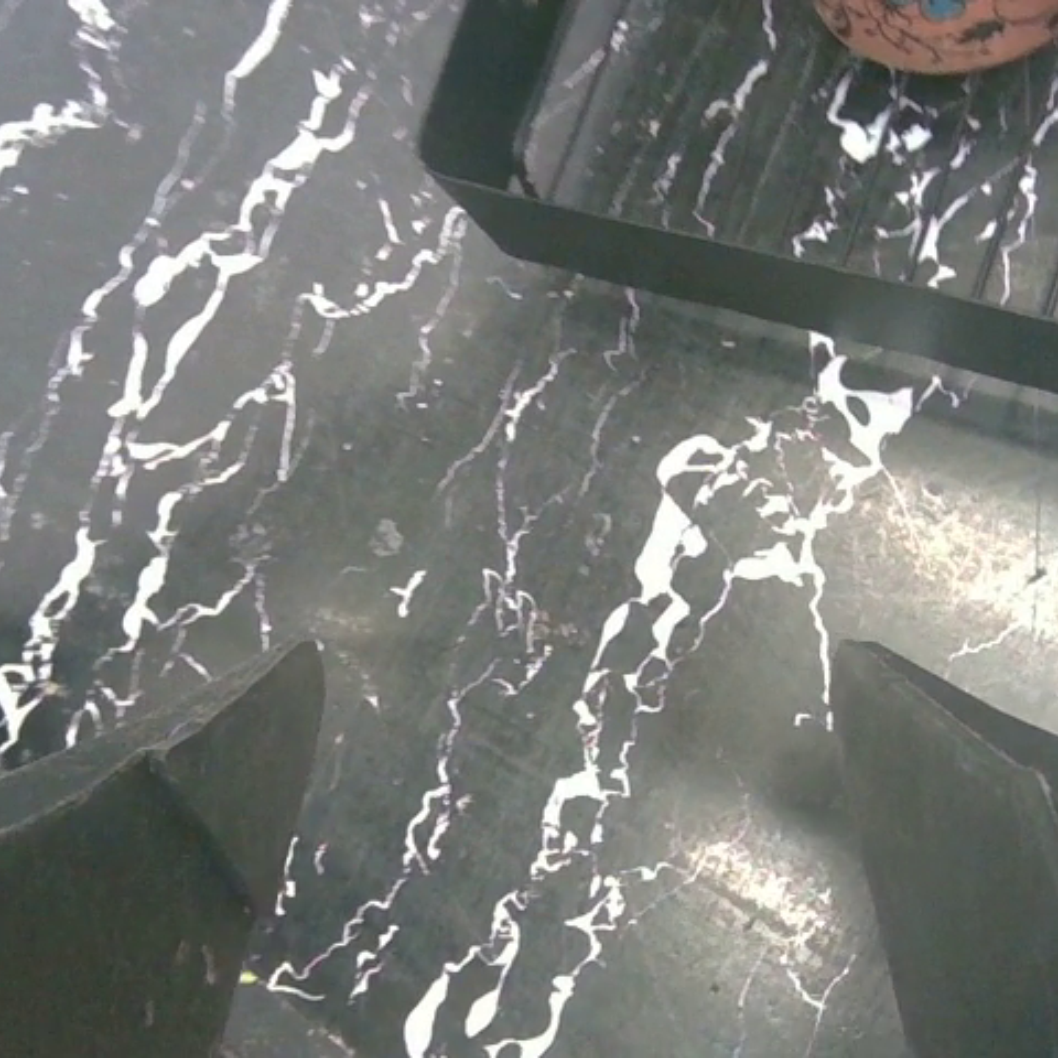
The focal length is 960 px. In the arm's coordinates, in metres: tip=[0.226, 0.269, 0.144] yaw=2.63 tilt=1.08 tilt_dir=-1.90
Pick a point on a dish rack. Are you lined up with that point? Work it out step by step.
Dish rack: at (1023, 221)
Spot straight below the gripper: (704, 678)
Gap right in the picture ≈ 0.094 m
Gap up in the picture ≈ 0.123 m
Picture right, in the arm's axes = (cos(yaw), sin(yaw)) = (cos(2.63), sin(2.63)) = (-0.872, 0.490)
Picture up, in the arm's axes = (-sin(yaw), cos(yaw)) = (-0.490, -0.872)
Move = gap right * picture right + gap up * picture up = 0.094 * (-0.872, 0.490) + 0.123 * (-0.490, -0.872) = (-0.142, -0.061) m
Goal = tip + move = (0.226, 0.269) + (-0.142, -0.061) = (0.084, 0.208) m
Distance to move = sqrt((-0.142)^2 + (-0.061)^2) = 0.155 m
Lined up (within 0.02 m)? 0.155 >= 0.02, so no
